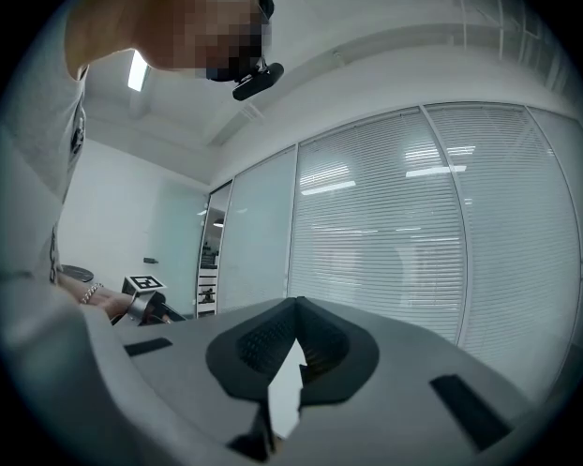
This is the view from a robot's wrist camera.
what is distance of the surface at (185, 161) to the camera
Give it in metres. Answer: 2.02 metres
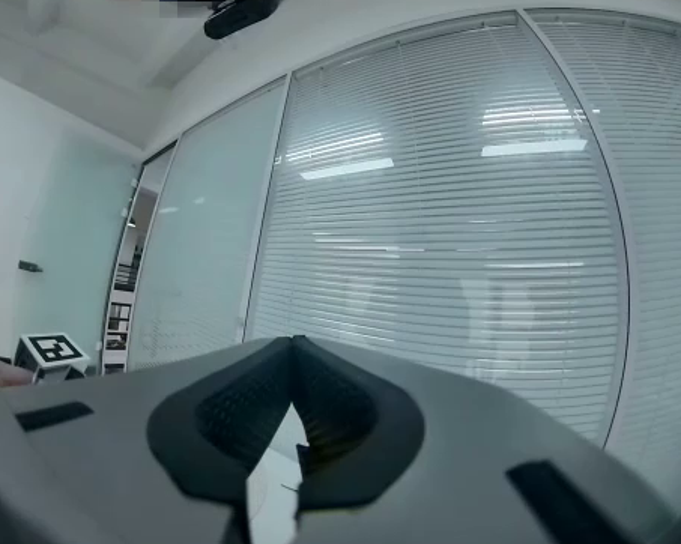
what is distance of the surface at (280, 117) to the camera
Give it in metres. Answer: 0.83 metres
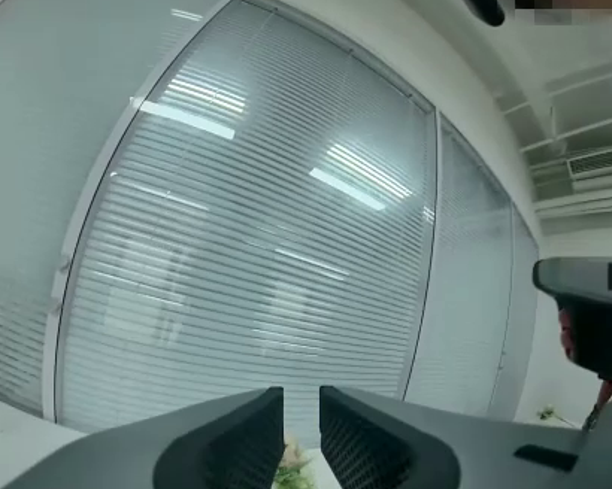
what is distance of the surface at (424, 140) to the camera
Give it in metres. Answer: 1.00 metres
